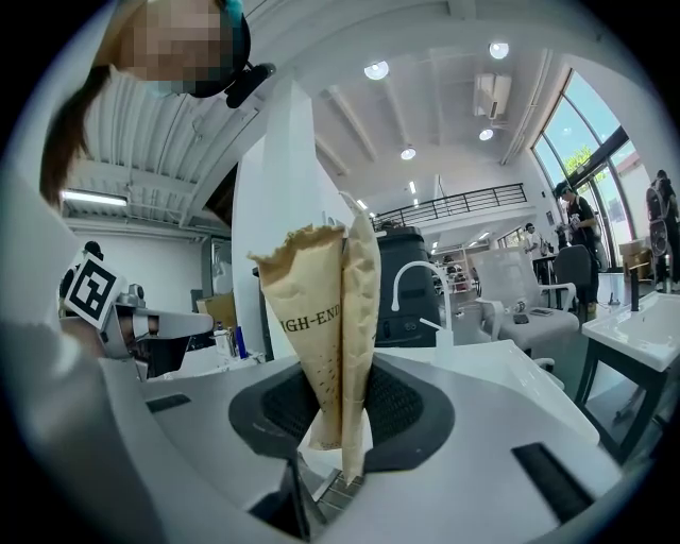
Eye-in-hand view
The distance from point [339, 136] to the tap at [443, 330] is 5.6 meters.
From the brown paper packet at [324, 320] to point [462, 358] it is 0.6 meters.
Point [346, 166] sits 5.3 meters from the camera.
